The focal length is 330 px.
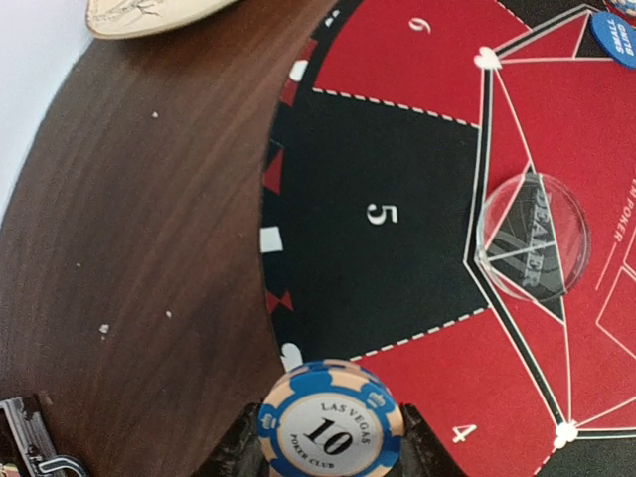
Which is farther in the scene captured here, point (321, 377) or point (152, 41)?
point (152, 41)

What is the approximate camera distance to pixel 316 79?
164 mm

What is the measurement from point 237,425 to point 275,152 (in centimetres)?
12.8

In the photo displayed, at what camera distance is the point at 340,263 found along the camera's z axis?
15.4 centimetres

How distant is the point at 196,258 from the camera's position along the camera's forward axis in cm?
16.8

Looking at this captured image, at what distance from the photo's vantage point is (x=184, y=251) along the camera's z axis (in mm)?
169

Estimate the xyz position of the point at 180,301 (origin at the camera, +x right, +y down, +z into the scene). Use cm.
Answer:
(-7.9, 2.9, 16.7)

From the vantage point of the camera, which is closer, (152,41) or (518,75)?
(518,75)

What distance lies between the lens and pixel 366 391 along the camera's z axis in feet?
0.26

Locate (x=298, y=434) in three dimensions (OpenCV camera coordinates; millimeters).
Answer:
(-8, 49, 79)

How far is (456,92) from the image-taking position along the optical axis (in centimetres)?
15.2

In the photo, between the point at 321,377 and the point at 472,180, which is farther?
the point at 472,180

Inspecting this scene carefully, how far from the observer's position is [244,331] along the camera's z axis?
160 mm

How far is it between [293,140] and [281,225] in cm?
4.4

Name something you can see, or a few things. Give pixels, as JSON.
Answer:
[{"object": "clear dealer button", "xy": [533, 238]}]

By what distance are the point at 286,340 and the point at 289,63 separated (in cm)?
15.0

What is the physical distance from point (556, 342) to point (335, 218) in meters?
0.13

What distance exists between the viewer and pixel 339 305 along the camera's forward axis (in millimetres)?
152
